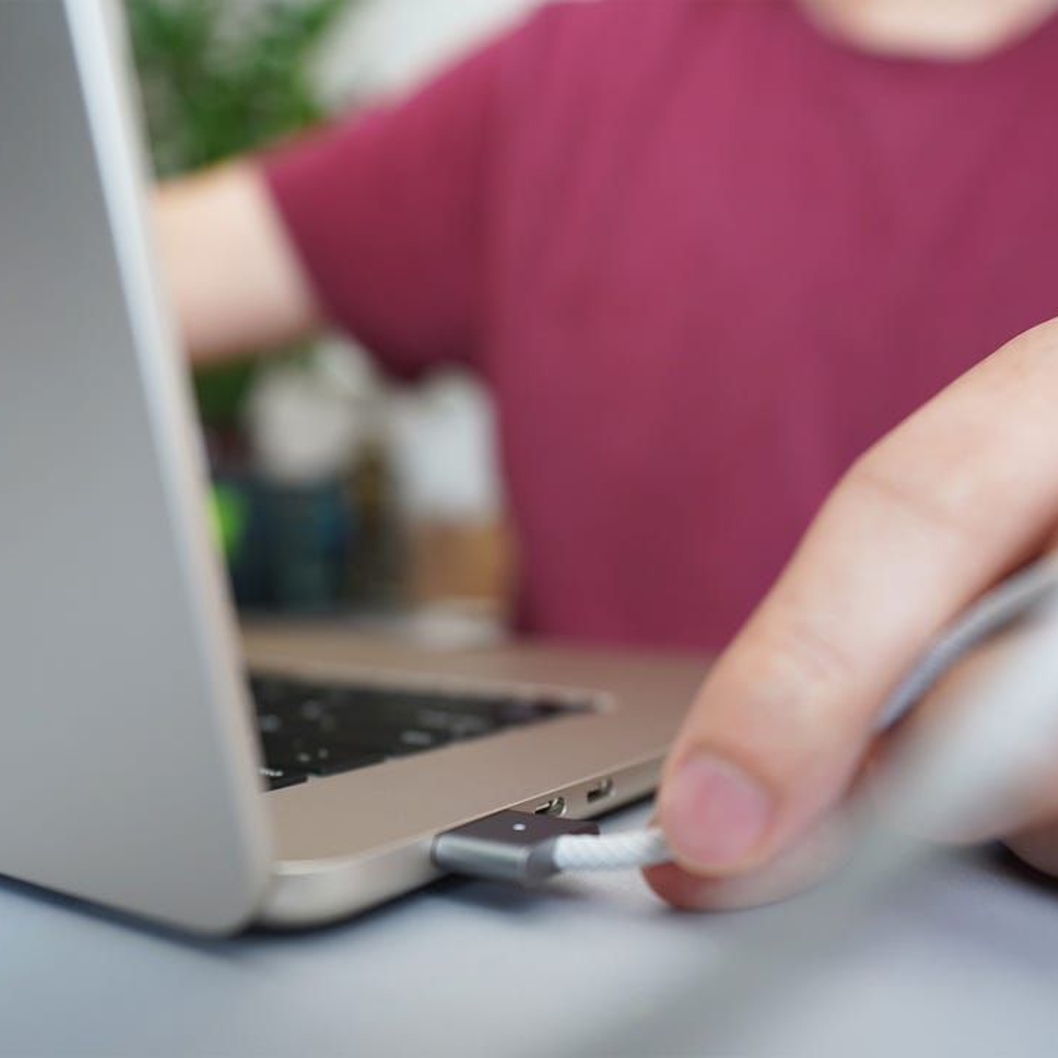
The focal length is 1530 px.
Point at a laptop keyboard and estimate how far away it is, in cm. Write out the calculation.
Pixel: (372, 723)
Opposite edges: (259, 731), (582, 709)
Size in pixels = √((582 - 259)² + (731 - 709)²) = 324 px
Physical size ≈ 9.0 cm
Depth = focal length × physical size / size in pixels = 1530 × 9.0 / 324 = 42.5 cm
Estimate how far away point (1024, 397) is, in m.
0.250
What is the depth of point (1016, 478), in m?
0.243
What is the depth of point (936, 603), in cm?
24.1
